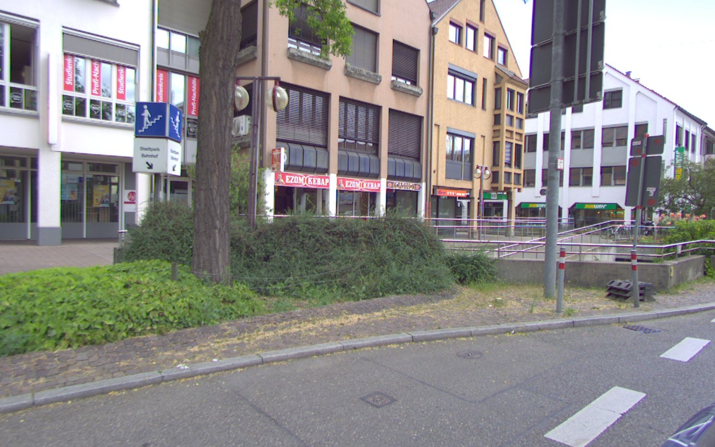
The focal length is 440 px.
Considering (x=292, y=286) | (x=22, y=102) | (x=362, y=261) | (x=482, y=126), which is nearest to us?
(x=292, y=286)

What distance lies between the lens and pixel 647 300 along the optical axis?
828cm

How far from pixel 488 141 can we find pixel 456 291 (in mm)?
22131

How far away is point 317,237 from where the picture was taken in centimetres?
889

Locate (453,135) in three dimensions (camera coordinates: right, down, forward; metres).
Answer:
(5.51, -4.90, 25.99)

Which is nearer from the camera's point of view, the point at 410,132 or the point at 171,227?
the point at 171,227

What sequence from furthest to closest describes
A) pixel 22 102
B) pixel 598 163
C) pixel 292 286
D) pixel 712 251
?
1. pixel 598 163
2. pixel 22 102
3. pixel 712 251
4. pixel 292 286

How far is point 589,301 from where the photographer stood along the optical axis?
7.99m

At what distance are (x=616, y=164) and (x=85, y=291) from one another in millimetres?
44475

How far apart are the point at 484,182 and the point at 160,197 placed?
74.1 feet

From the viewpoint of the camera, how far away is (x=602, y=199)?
4122cm

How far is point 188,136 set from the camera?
21.7 metres

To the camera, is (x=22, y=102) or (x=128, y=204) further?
(x=128, y=204)

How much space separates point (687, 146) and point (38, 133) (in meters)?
44.2

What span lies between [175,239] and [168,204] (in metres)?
1.25

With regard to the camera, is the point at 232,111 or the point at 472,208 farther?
the point at 472,208

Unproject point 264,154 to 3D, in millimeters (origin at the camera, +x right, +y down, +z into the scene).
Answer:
(-3611, -2585, 17035)

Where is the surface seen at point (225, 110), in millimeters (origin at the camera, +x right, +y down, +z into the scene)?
(-1885, -1548, 6191)

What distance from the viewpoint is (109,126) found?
603 inches

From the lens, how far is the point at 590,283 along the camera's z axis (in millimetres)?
9589

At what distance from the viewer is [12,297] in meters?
4.30

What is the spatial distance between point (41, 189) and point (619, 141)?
42921 millimetres

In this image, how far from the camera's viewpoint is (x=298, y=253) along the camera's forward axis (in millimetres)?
8305
